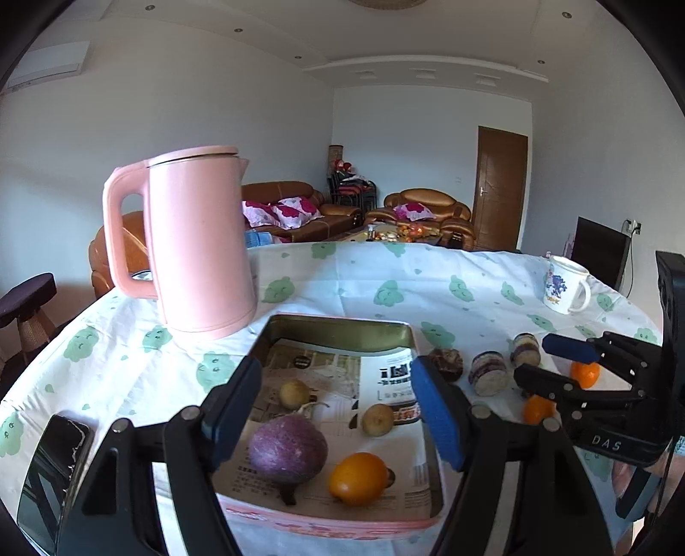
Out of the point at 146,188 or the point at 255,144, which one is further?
the point at 255,144

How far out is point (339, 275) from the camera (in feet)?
1.427

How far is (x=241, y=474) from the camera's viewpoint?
14.7cm

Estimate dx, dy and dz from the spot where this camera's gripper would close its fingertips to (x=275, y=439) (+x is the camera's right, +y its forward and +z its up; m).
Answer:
(-0.034, 0.000, -0.049)

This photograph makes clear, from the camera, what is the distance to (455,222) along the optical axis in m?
3.239

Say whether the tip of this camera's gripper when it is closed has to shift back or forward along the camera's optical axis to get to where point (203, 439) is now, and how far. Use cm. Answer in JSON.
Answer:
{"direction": "back", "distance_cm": 6.7}

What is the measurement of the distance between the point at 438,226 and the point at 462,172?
4.432ft

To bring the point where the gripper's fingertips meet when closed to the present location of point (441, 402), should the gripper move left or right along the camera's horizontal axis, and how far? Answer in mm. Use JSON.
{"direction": "right", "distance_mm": 37}

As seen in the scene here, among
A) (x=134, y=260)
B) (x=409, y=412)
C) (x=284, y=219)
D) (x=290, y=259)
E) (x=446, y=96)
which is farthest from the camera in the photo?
(x=446, y=96)

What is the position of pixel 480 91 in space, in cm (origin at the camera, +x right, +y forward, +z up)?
(239.1, 284.8, 331.7)

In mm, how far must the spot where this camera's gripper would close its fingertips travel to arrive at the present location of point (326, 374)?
133

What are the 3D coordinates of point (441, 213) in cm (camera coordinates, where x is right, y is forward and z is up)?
(155.7, 348.7, 116.3)

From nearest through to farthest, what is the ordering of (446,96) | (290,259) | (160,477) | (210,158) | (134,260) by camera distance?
(160,477) < (210,158) < (290,259) < (134,260) < (446,96)

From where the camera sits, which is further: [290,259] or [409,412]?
[290,259]

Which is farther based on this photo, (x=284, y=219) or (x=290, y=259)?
(x=284, y=219)

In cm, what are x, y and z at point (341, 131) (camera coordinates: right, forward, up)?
(11.5, 414.5, 296.2)

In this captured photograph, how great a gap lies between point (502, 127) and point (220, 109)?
4116 mm

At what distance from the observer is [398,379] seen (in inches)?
9.54

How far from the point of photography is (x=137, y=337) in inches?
10.91

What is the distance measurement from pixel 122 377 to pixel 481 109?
4.923m

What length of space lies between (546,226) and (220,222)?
12.531 ft

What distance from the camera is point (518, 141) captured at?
2.932m

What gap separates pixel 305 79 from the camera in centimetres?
312.4

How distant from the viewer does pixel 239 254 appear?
0.309 m

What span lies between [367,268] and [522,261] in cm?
37.4

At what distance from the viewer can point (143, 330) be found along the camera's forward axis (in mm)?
291

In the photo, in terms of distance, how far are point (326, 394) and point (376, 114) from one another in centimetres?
482.5
